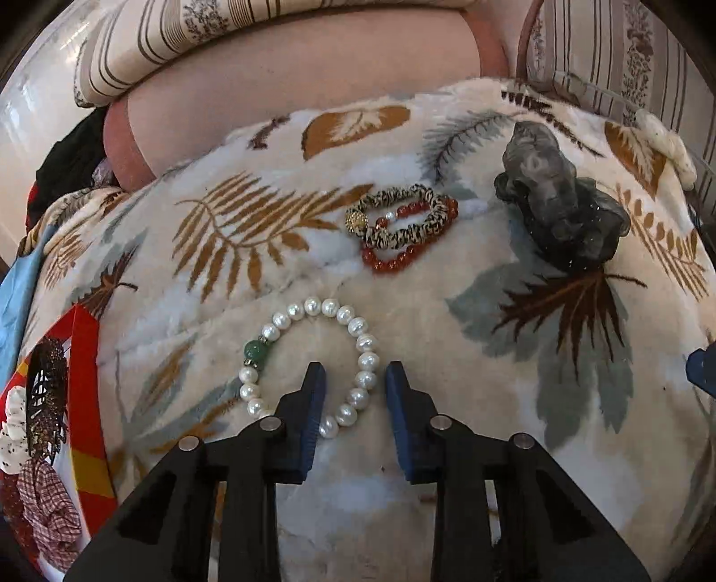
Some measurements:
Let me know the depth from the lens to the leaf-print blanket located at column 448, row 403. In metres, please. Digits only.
0.106
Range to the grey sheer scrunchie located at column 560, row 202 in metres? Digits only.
0.097
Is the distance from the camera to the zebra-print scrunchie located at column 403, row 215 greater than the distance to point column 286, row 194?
No.
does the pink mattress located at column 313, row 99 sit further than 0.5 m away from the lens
No.
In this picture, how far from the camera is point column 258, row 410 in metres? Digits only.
0.112
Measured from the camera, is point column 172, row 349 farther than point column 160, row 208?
No.
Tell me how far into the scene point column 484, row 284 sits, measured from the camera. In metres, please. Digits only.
0.136
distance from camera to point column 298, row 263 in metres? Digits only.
0.155
